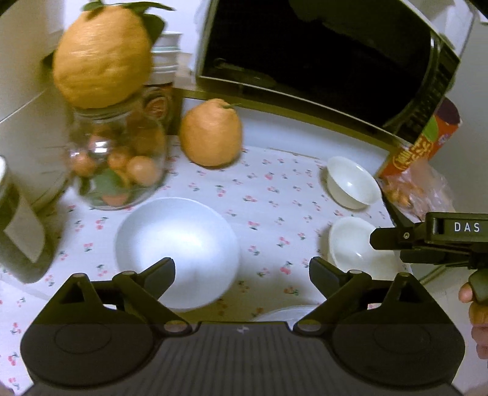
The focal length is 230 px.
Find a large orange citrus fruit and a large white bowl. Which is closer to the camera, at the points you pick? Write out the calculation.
Large orange citrus fruit: pixel (210, 134), depth ≈ 25.7 cm
Large white bowl: pixel (177, 246), depth ≈ 20.9 cm
Comparison: 20.9 < 25.7
Closer to the camera: large white bowl
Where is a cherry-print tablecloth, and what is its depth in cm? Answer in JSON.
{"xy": [268, 195], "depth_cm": 29.6}
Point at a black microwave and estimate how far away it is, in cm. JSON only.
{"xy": [320, 61], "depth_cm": 23.4}
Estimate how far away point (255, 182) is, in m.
0.30
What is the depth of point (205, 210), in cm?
21.1
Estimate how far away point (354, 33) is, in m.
0.20
